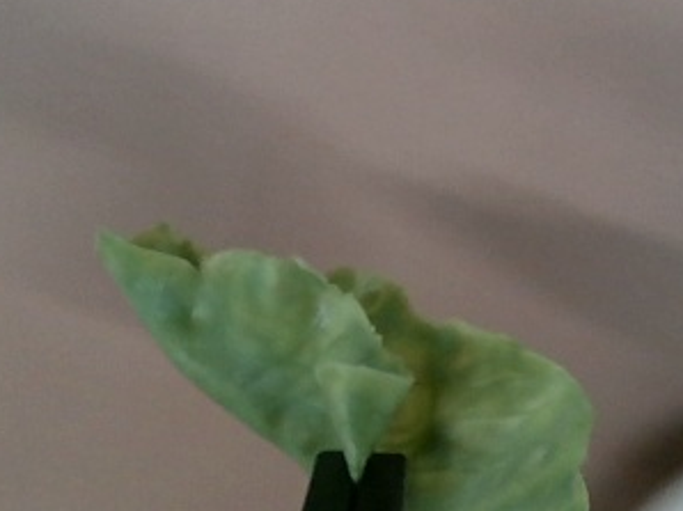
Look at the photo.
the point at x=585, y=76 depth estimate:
297 mm
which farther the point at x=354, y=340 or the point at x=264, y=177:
The point at x=264, y=177
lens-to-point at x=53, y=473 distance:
395 mm
